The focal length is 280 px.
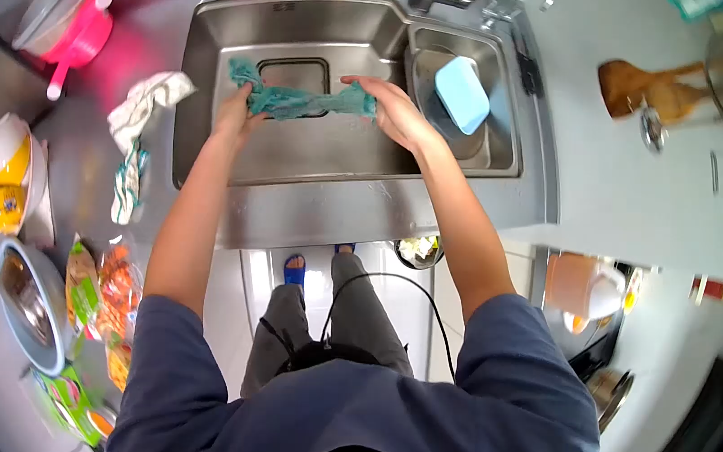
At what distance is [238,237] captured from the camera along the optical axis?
55.4 cm

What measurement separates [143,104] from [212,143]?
0.709 feet

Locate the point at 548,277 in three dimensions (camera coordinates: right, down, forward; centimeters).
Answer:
(47.2, 13.7, 57.7)

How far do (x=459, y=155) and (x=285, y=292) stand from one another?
617 millimetres

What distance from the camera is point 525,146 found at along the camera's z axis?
0.550 m

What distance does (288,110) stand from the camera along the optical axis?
385 millimetres

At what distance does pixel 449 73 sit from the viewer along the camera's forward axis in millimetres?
526

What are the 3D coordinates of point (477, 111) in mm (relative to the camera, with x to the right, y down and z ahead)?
(279, -270, 583)

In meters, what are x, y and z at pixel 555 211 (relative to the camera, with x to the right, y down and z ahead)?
(0.457, -0.027, 0.538)

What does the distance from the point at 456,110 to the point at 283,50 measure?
458 mm

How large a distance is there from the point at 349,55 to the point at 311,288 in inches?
66.32

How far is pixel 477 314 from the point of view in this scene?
0.296 metres

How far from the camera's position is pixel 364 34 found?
0.580m

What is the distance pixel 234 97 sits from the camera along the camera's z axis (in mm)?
355

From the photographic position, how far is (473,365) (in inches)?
9.72

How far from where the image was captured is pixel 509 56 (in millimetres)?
520
